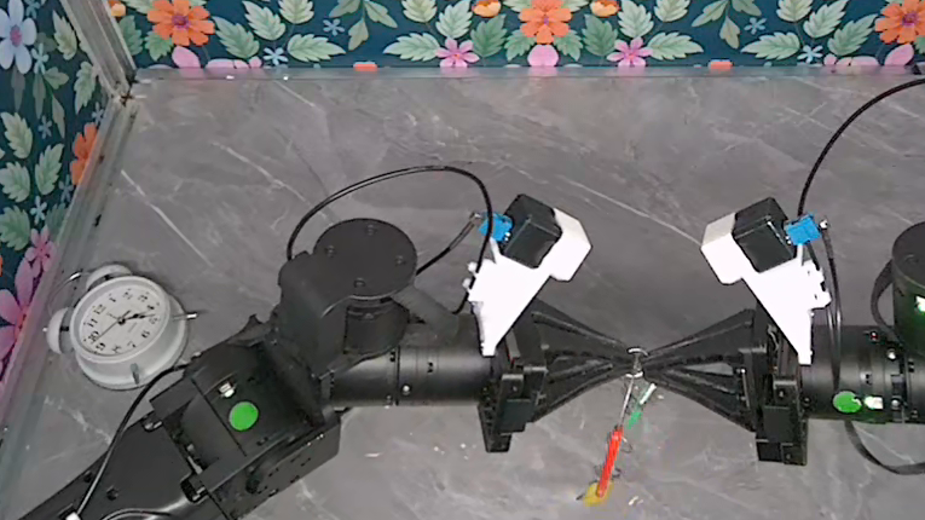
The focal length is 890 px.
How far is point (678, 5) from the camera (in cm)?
118.9
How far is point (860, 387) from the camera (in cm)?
51.1
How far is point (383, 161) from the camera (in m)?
1.144
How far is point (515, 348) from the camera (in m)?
0.522
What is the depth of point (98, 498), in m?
0.450
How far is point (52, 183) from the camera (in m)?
1.117
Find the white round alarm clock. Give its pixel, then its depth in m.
(121, 328), 0.940 m
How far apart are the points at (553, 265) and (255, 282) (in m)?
0.605
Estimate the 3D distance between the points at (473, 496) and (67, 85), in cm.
74.3
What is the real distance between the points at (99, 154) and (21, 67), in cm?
19.4
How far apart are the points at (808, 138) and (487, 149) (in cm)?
42.0
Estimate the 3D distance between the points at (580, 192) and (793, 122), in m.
0.313
